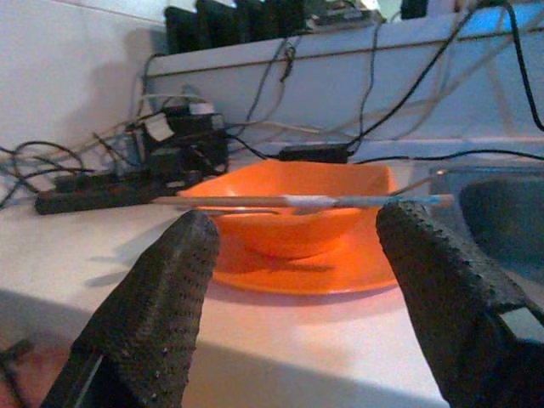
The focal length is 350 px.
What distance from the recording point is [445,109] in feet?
1.893

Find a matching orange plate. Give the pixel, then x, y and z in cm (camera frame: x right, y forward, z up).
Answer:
(341,275), at (5.1, 26.4, -5.5)

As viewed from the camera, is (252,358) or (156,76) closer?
(252,358)

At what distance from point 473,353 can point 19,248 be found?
0.461 m

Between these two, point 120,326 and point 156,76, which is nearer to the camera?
point 120,326

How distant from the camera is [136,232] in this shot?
0.405 metres

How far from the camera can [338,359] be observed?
0.196 meters

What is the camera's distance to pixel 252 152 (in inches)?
27.49

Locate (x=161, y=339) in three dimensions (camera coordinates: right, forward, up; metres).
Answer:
(-0.022, 0.065, -0.026)

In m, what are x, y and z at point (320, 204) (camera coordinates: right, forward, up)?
(0.032, 0.248, 0.000)

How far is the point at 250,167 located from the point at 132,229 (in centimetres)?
16.4

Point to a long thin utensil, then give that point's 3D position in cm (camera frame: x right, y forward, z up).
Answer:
[297, 202], at (1.6, 25.1, 0.1)

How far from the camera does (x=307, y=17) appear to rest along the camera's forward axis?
0.643 meters

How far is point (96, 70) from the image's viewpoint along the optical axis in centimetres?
68.9

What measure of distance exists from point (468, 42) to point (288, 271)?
1.560 feet

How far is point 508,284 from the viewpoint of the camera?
0.204ft

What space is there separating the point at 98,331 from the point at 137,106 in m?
0.810

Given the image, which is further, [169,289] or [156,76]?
[156,76]

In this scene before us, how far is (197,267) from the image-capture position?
8.9 centimetres
